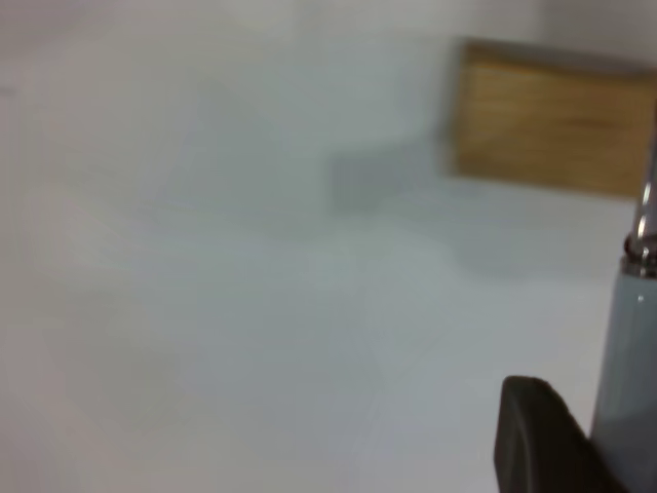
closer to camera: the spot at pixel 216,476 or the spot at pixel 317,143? spot at pixel 317,143
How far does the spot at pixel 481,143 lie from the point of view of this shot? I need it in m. 0.167
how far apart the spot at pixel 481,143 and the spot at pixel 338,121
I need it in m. 0.050
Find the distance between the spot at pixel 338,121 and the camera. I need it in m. 0.197
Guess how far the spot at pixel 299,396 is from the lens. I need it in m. 0.254
